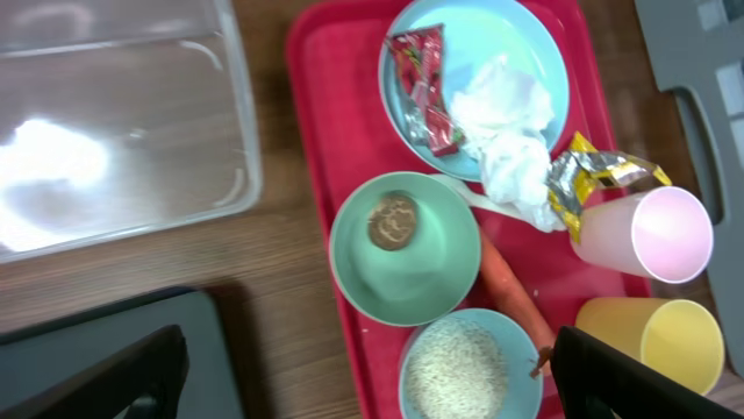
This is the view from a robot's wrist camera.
Which side should I shove the yellow snack wrapper from, left or right, so it slides out of the frame across the closer side edge?
Left
Does the yellow snack wrapper lie within pixel columns 0 to width / 2?
No
A crop window starts centred on the image; to move it farther from the white tissue, should it slide left or right?
Left
Which side should I shove the white tissue from, right or left, so it slides out of the frame across the closer side edge?
Left
